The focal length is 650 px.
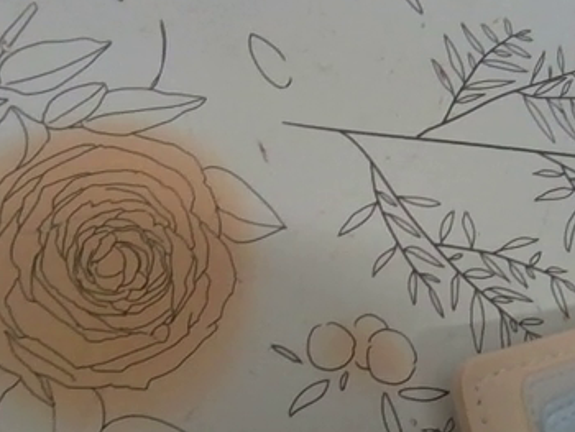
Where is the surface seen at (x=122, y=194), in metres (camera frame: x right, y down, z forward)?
(-0.026, -0.003, 0.104)

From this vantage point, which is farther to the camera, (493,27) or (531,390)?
(493,27)

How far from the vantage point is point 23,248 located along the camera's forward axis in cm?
9.9

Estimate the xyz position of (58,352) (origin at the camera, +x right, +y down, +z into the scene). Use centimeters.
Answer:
(-3.4, 2.1, 9.7)

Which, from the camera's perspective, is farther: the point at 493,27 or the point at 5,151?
the point at 493,27

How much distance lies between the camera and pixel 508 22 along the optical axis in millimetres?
127

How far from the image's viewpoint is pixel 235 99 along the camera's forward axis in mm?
112

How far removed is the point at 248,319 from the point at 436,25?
0.07m

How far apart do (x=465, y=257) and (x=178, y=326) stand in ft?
0.17

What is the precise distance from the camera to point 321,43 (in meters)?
0.12

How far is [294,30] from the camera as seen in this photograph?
0.12 metres

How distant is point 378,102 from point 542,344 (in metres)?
0.05

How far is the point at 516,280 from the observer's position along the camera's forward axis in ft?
0.38

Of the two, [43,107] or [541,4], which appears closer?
[43,107]

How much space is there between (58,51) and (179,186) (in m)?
0.03

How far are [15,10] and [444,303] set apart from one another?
0.09 meters

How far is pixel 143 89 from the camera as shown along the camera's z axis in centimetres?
10.9

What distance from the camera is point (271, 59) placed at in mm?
115

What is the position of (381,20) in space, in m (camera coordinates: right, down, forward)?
(0.017, -0.035, 0.121)

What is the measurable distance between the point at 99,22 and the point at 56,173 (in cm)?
2.6

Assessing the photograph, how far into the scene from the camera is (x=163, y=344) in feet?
0.33
